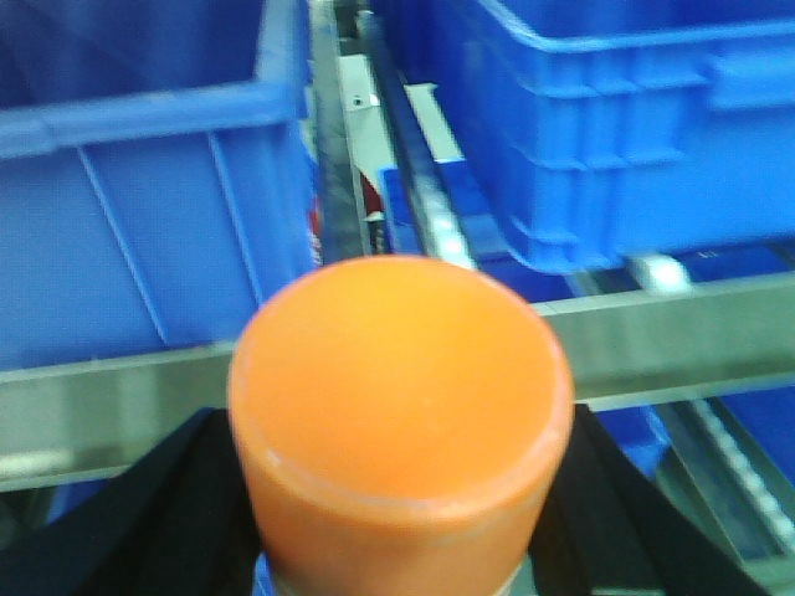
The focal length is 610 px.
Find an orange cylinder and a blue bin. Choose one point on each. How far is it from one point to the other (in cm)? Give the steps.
Orange cylinder: at (401, 388), depth ~ 8.1 cm
Blue bin: at (155, 176), depth ~ 31.5 cm
Gap in the image plane ~ 13.3 cm
Depth gap = 31.5 - 8.1 = 23.4 cm
Straight-line distance = sqrt(gap in the image plane**2 + depth gap**2) = sqrt(13.3**2 + 23.4**2) = 26.9 cm
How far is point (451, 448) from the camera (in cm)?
7.5
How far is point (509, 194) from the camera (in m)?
0.46
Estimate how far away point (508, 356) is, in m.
0.09
